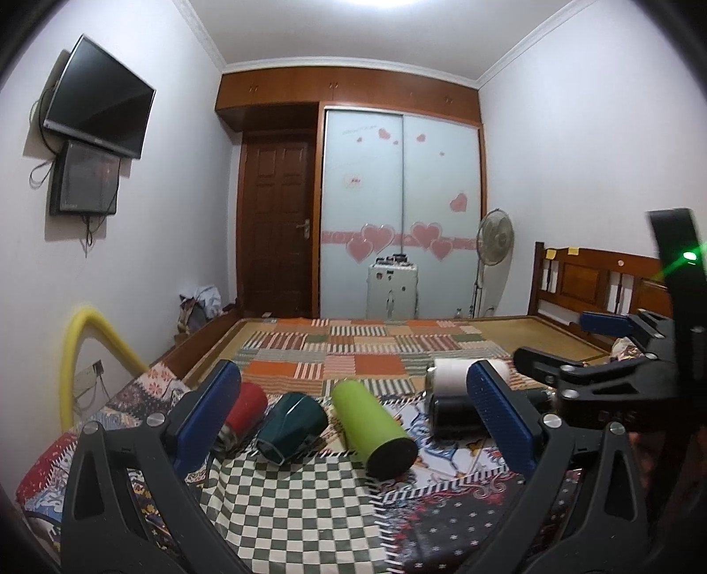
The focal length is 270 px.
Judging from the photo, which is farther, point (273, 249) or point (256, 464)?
point (273, 249)

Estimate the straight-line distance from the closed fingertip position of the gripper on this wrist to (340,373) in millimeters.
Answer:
817

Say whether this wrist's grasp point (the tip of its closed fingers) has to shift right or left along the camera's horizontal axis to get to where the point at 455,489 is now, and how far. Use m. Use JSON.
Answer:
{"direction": "right", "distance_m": 0.114}

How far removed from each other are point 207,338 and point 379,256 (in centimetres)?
161.8

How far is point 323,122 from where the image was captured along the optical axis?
6.690ft

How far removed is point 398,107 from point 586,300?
2.128 m

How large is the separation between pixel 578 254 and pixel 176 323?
8.726ft

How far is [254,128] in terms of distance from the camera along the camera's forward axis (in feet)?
8.178

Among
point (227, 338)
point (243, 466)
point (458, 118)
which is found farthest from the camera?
point (458, 118)

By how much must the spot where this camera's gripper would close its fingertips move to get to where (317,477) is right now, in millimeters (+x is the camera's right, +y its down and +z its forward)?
(-42, 191, 125)

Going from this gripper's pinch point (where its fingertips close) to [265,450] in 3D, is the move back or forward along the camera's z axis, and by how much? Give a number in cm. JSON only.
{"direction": "forward", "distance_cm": 13.5}

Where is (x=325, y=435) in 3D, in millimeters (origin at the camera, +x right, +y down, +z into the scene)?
(-40, 215, 342)

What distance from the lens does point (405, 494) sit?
22.7cm

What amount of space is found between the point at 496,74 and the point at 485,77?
189mm

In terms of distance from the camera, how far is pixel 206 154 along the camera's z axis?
195.5 centimetres

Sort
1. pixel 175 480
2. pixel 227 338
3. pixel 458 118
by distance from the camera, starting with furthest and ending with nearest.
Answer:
pixel 458 118 > pixel 227 338 > pixel 175 480

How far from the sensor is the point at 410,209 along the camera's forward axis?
2246 mm

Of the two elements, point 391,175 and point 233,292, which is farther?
point 233,292

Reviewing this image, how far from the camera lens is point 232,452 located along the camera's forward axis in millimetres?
278

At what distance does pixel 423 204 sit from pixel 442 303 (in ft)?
2.974

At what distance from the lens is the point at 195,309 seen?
1704 millimetres

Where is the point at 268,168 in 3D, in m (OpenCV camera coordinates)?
(-0.930, -1.266, 2.663)

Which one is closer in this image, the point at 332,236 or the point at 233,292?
the point at 332,236

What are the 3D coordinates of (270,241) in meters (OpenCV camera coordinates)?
(-0.899, -0.458, 2.801)

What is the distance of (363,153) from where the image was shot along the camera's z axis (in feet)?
7.038

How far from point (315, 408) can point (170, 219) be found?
71.84 inches

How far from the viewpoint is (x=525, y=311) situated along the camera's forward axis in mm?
1726
